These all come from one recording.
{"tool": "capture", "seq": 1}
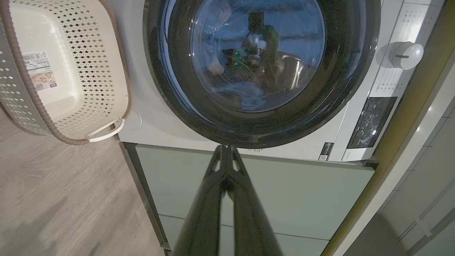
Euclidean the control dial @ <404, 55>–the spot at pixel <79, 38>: 0.736 meters
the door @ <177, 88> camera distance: 0.430 meters
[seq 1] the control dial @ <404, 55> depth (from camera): 0.341 meters
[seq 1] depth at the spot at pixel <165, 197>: 0.736 meters
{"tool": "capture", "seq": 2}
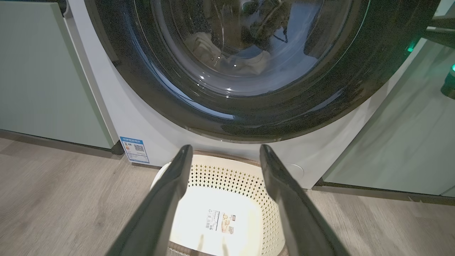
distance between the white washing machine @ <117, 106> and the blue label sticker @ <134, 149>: 0.156 meters
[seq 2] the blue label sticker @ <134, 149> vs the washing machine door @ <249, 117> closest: the washing machine door
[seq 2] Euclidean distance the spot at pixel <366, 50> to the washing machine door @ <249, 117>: 0.208 meters
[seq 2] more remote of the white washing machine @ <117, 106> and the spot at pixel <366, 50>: the white washing machine @ <117, 106>
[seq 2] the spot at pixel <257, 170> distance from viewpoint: 0.460 meters
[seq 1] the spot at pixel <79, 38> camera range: 0.411 meters
